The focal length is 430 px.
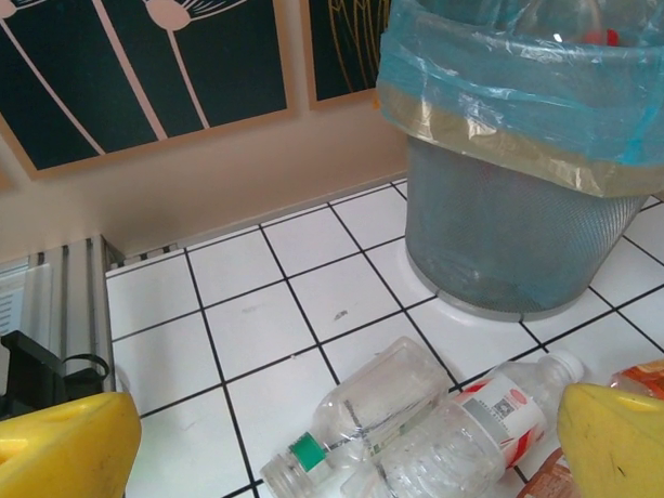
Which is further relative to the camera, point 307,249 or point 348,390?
point 307,249

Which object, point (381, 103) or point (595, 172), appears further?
point (381, 103)

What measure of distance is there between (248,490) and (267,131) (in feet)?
1.404

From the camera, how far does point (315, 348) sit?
43.5 centimetres

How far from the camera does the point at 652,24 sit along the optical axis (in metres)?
0.368

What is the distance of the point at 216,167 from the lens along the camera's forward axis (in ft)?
1.908

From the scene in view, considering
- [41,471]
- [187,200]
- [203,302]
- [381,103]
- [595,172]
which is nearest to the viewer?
[41,471]

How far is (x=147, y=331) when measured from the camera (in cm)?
46.0

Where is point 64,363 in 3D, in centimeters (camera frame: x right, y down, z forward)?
(-26.7, 11.4, 42.3)

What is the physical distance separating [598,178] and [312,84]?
0.389m

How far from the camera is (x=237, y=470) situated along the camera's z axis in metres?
0.354

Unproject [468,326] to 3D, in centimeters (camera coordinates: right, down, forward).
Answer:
(14.2, 8.1, 44.3)

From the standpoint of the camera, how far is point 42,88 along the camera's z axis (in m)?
0.443

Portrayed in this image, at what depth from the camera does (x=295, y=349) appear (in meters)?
0.435

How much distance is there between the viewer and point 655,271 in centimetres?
48.1

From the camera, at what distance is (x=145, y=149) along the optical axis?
0.528m

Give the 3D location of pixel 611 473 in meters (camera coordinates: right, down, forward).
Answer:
(0.050, 0.040, 0.075)

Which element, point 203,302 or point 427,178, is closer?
point 427,178

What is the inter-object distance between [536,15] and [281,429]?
46.5 cm

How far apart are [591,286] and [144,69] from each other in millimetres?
551

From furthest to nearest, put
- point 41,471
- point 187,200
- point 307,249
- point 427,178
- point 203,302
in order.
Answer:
point 187,200 > point 307,249 > point 203,302 > point 427,178 > point 41,471

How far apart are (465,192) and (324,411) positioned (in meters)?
0.207

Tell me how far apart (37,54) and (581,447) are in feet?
1.755
